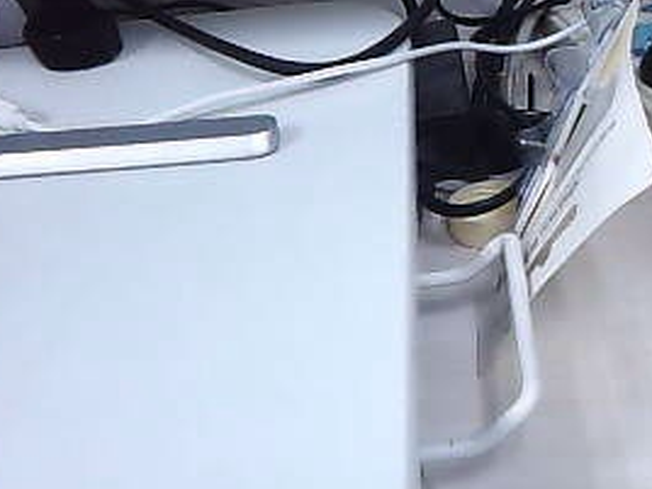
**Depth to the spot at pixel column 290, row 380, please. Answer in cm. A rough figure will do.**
29

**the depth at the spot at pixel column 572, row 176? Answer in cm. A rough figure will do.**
34

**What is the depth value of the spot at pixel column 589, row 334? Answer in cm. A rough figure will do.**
38

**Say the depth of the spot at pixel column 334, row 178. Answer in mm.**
377

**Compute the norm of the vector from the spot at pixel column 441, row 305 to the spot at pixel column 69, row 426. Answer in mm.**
149

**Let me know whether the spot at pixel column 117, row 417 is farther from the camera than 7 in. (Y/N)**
Y

